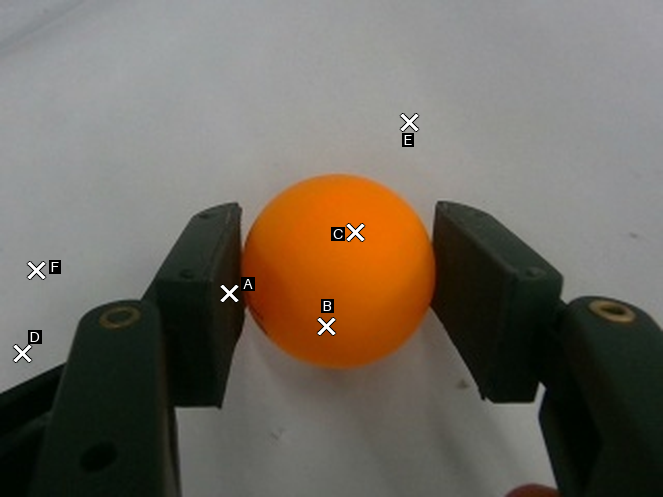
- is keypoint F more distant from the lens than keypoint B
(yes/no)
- Yes
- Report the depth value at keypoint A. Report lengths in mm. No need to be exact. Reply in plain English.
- Keypoint A lies at roughly 86 millimetres from the camera.
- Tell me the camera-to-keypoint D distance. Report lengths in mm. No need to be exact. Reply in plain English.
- The distance from the camera to keypoint D is 111 millimetres.
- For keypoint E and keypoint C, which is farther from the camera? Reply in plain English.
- As for keypoint E and keypoint C, the farther away is keypoint E.
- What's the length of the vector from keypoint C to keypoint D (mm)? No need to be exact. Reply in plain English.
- The direct distance between keypoint C and keypoint D works out to 92 millimetres.
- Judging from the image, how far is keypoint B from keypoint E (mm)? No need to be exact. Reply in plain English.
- Taking depth into account, keypoint B and keypoint E are 69 millimetres apart.
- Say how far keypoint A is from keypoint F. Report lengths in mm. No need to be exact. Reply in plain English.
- The real-world distance between keypoint A and keypoint F is approximately 66 millimetres.
